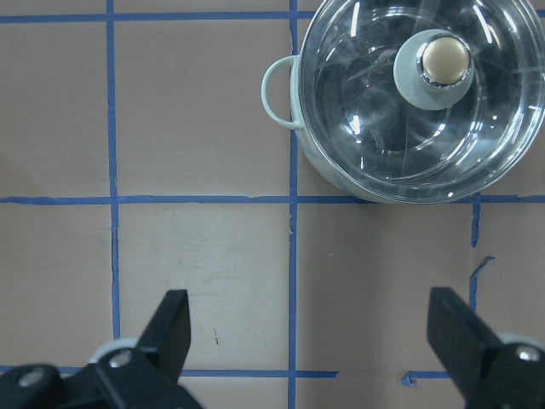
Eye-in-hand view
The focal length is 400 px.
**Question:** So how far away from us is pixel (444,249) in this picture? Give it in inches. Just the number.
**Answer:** 20.6

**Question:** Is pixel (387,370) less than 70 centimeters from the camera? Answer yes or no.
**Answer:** Yes

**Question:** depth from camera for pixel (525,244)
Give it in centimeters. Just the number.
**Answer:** 52.1

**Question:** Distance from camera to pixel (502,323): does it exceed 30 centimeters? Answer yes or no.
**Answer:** Yes

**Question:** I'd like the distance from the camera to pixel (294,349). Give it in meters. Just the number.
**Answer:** 0.537

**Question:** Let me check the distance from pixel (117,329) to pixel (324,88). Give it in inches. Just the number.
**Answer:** 16.3

